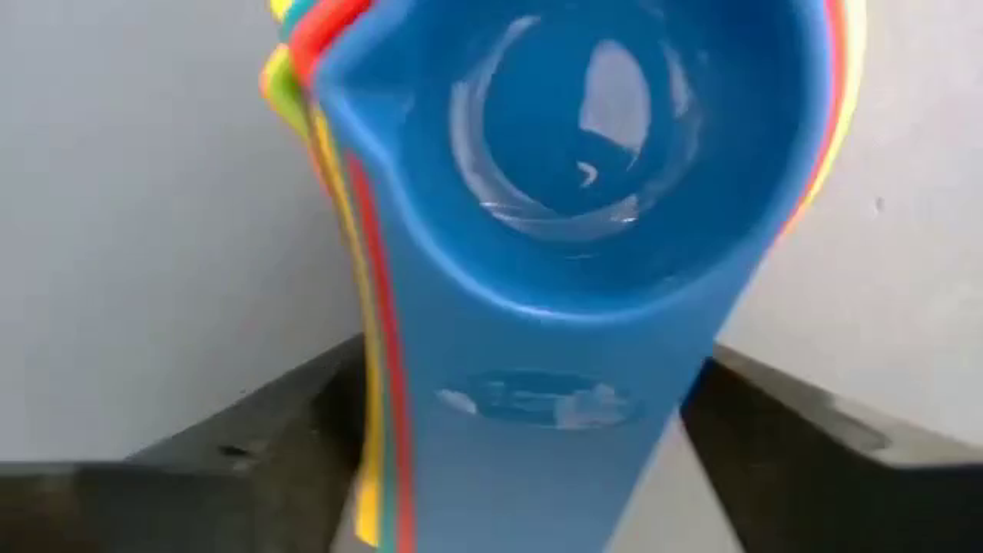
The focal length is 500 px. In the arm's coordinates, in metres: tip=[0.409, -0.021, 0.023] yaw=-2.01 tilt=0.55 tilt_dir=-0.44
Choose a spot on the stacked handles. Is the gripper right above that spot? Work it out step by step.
Stacked handles: pixel (522, 415)
Spot straight below the gripper: (536, 361)
Error right in the picture ≈ -0.004 m
Error up in the picture ≈ -0.010 m
Picture right, in the arm's axes = (cos(yaw), sin(yaw)) = (cos(-2.01), sin(-2.01)) = (-0.425, -0.905)
Picture up, in the arm's axes = (-sin(yaw), cos(yaw)) = (0.905, -0.425)
Move = error right × picture right + error up × picture up = -0.004 × (-0.425, -0.905) + (-0.010) × (0.905, -0.425) = (-0.007, 0.008) m
Target = tip + move = (0.409, -0.021) + (-0.007, 0.008) = (0.402, -0.013) m
Distance to move = √((-0.007)² + 0.008²) = 0.011 m
Lined up (within 0.02 m)? 0.011 < 0.02, so yes
